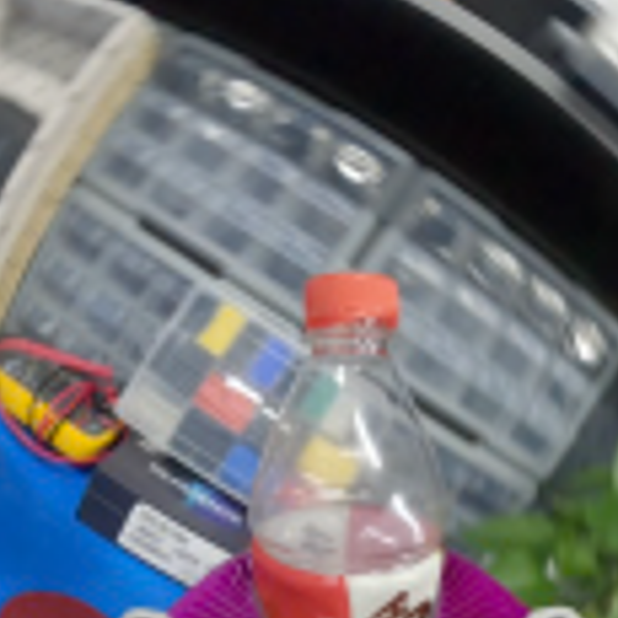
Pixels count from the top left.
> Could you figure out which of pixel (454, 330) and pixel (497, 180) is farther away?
It's pixel (497, 180).
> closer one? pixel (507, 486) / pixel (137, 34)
Pixel (137, 34) is closer to the camera.
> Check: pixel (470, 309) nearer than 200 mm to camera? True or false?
false
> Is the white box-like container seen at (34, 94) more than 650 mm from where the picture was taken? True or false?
false
